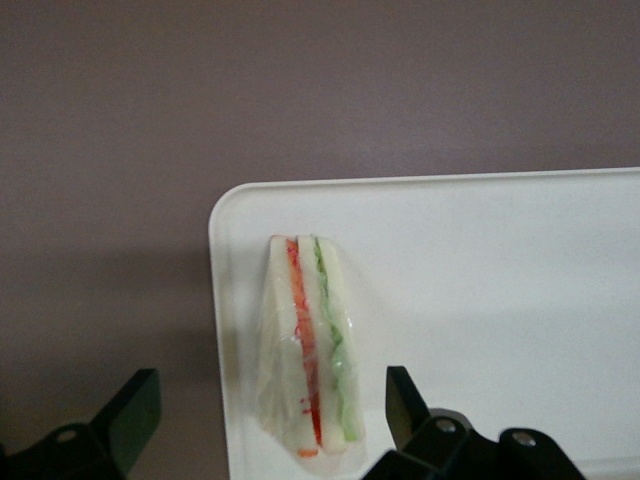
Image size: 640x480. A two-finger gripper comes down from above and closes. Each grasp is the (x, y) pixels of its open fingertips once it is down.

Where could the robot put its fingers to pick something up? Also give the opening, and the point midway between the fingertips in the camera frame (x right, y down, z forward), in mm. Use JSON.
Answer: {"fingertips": [[251, 342], [379, 349]], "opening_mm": 87, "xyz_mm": [-5, 68, 261]}

